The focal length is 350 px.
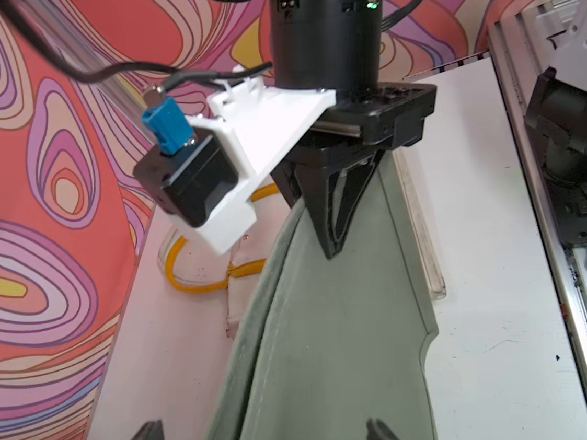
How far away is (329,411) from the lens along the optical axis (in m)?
0.196

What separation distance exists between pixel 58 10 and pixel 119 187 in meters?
0.338

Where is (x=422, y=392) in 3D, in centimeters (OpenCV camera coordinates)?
(12.2, 15.6, 34.0)

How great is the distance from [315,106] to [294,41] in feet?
0.112

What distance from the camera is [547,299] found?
0.417 m

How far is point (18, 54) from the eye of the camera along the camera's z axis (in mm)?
626

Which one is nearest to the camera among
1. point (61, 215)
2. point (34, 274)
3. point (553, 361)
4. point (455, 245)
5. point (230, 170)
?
point (230, 170)

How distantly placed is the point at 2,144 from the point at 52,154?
3.40 inches

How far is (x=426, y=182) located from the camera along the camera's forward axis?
55.1 centimetres

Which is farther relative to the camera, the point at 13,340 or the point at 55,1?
the point at 55,1

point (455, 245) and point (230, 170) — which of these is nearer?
point (230, 170)

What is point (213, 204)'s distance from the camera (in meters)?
0.147

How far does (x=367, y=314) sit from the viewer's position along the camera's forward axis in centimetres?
26.3

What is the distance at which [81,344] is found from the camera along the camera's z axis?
0.634m

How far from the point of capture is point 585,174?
1.425 feet

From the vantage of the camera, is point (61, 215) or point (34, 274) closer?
point (34, 274)

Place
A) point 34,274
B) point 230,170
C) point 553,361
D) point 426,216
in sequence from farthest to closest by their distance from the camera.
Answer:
1. point 34,274
2. point 426,216
3. point 553,361
4. point 230,170

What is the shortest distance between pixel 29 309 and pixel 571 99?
79.2cm

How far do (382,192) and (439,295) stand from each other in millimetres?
244

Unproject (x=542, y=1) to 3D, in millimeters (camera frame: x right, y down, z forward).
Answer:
(396, -326, 628)

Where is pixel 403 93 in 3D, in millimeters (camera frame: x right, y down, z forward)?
(55, -60, 189)

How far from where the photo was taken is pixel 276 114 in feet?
0.558

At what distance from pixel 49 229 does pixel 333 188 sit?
0.640 m
